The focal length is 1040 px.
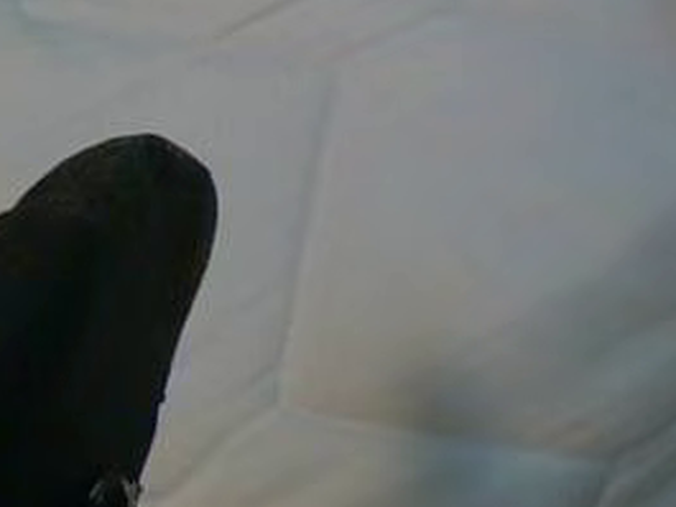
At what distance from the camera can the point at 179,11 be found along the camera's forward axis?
0.27 m

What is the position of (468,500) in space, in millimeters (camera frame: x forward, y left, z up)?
(251, -31, -57)

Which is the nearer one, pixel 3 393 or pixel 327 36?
pixel 3 393

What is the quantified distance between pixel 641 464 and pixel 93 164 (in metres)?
0.21

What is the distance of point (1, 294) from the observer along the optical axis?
0.07 m

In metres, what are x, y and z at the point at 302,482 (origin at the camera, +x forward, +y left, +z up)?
(0.240, 0.007, -0.050)

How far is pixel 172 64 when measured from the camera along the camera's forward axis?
26.2cm

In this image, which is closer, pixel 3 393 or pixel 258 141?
pixel 3 393

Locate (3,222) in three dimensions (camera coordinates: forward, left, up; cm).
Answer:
(8.4, 2.6, 0.3)

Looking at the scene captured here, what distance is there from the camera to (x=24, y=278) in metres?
0.08

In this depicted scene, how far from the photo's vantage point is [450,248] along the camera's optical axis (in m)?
0.25

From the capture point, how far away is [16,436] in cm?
6.8

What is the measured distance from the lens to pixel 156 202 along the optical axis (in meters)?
0.09

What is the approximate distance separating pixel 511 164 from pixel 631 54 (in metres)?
0.04

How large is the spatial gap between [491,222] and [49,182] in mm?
169

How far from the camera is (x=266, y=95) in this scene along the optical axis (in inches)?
10.09

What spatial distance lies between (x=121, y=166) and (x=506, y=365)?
0.17 m

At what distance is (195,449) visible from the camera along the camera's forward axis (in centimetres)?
23.7

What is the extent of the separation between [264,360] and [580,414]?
7.8 cm

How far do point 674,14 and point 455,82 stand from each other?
61mm
